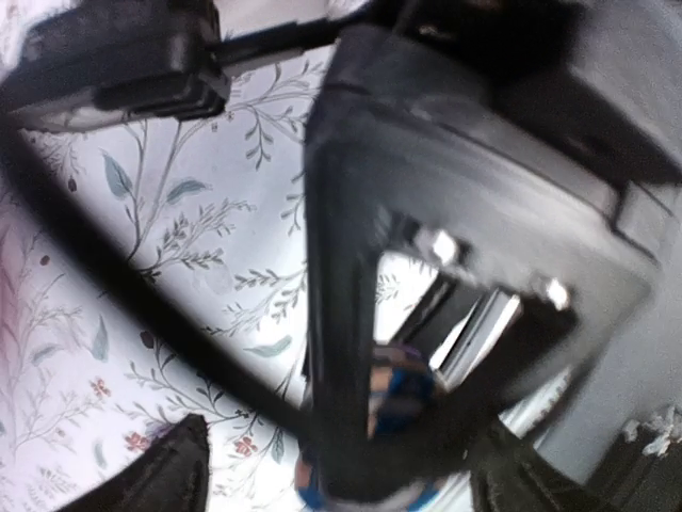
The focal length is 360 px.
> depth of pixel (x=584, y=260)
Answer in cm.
4.5
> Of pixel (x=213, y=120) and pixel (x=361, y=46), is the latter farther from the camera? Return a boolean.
False
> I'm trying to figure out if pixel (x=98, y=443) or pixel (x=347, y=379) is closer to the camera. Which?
pixel (x=347, y=379)
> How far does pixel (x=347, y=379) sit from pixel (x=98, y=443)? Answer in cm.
24.4
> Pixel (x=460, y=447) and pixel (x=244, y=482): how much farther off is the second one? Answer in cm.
14.6
